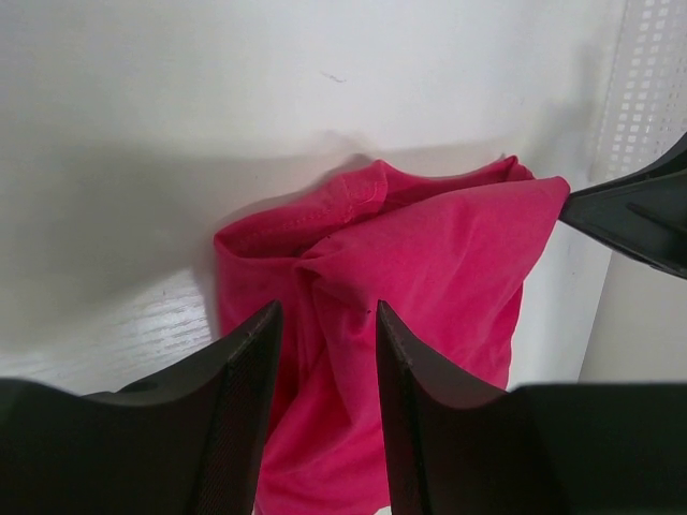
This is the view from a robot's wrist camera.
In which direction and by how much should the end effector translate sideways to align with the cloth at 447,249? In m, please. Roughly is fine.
right 0.05

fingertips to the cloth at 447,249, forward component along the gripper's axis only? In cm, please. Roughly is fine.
5

